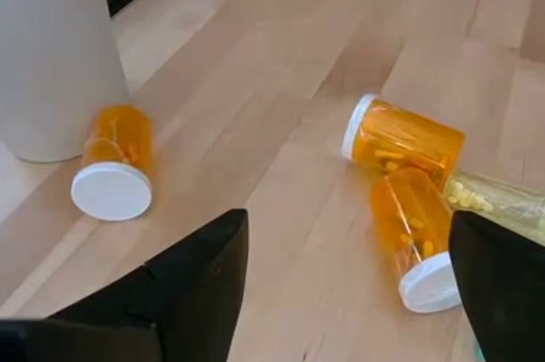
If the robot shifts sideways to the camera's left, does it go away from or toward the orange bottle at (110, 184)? toward
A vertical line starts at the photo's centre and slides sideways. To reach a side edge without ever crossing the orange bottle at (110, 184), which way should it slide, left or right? right
